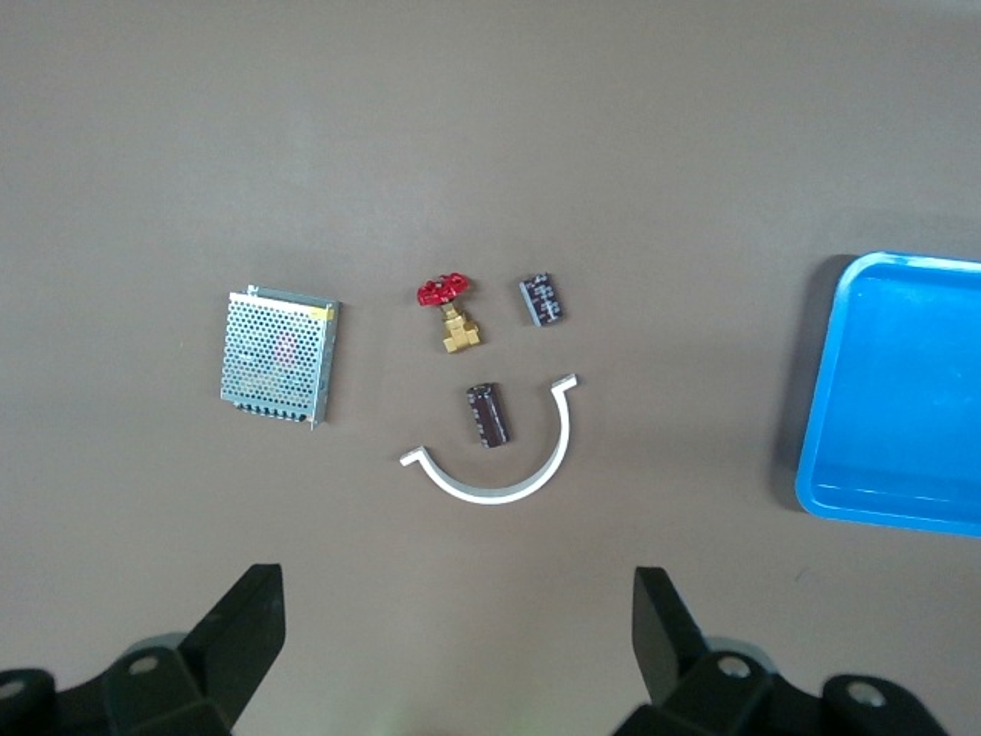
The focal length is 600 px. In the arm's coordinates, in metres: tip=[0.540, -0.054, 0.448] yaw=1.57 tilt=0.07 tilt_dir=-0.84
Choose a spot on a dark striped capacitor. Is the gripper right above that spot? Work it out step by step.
Dark striped capacitor: pixel (485, 402)
Going straight down, the gripper lands at: (507, 375)
Offset right in the image ≈ -0.023 m
Offset up in the image ≈ -0.024 m
Image right, in the arm's axes = (cos(yaw), sin(yaw)) = (cos(1.57), sin(1.57)) = (0.001, 1.000)
Image up, in the arm's axes = (-sin(yaw), cos(yaw)) = (-1.000, 0.001)
Move = offset right * image right + offset up * image up = -0.023 * (0.001, 1.000) + (-0.024) * (-1.000, 0.001) = (0.024, -0.023) m
Goal = tip + move = (0.540, -0.054) + (0.024, -0.023) = (0.564, -0.077) m
Length of the move = sqrt(0.024^2 + (-0.023)^2) = 0.033 m
Lined up (within 0.02 m)? 0.033 >= 0.02, so no
